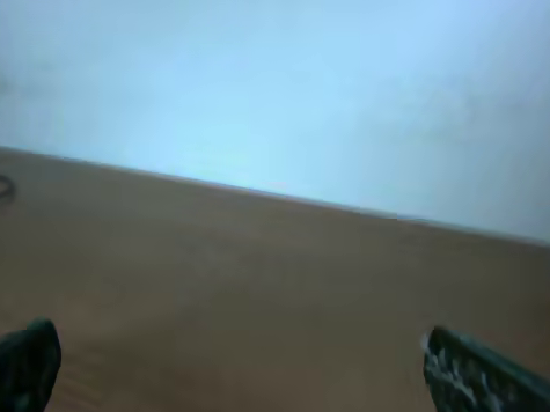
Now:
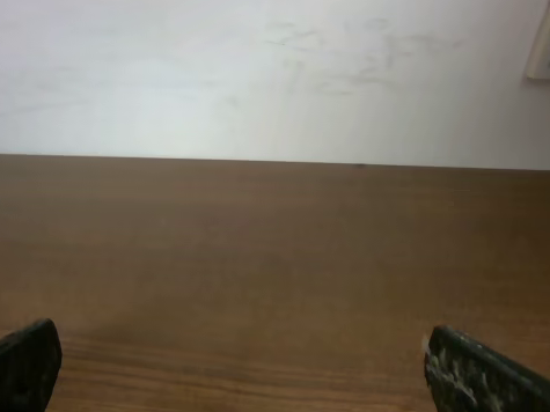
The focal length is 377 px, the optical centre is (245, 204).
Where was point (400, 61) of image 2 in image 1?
[480, 121]
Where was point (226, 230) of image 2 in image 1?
[273, 274]
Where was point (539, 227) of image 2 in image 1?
out of view
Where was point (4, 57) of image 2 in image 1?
[92, 75]
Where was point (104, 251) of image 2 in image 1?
[152, 276]
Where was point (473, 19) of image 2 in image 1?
out of view
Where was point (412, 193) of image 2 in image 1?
[478, 263]
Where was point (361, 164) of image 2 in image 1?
[424, 221]
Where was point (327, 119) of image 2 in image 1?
[393, 170]
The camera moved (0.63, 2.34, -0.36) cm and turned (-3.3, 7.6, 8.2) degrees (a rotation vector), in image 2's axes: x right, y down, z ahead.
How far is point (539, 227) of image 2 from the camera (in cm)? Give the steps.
Match in image 1: out of view, so can't triangulate
Depth ≈ 45.0 cm
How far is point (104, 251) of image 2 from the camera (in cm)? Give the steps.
Match in image 1: (152, 276)
Lens distortion: small
Corrected for the turn = (152, 276) rotated by (3.3, -7.6, -8.2) degrees = (109, 273)
Disparity in y = 273 - 251 = 22 px
Pixels from centre = 273 - 204 = 69 px
Depth = (focal length · move down - pixels from centre · move ahead) / disparity = (377 · 2.34 - 69 · (-0.36)) / 22 = (882.18 - (-24.84)) / 22 = 907.02 / 22 = 41.2 cm
